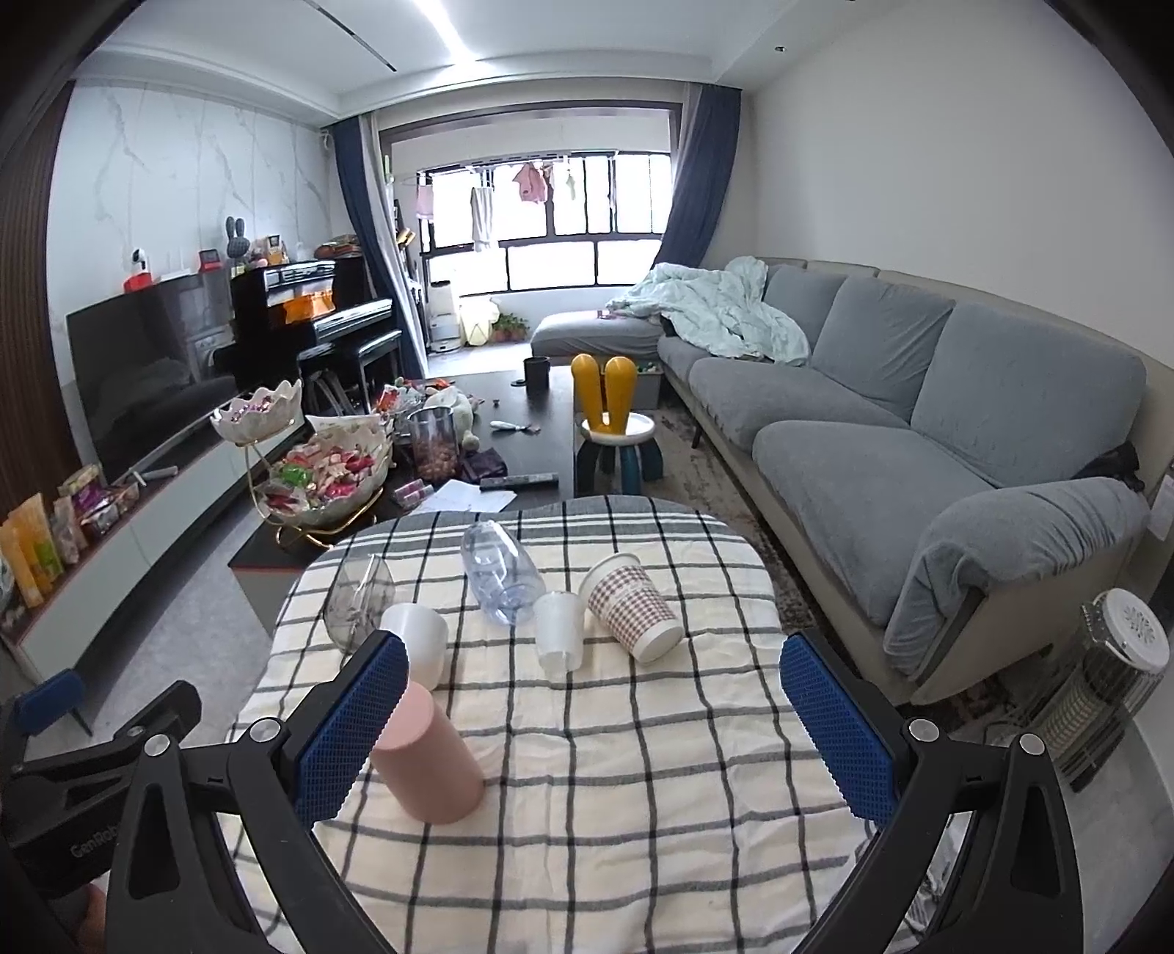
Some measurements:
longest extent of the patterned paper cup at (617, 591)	10.5 centimeters
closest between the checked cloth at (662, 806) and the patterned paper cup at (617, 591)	The checked cloth
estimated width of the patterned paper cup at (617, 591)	5.8 centimeters
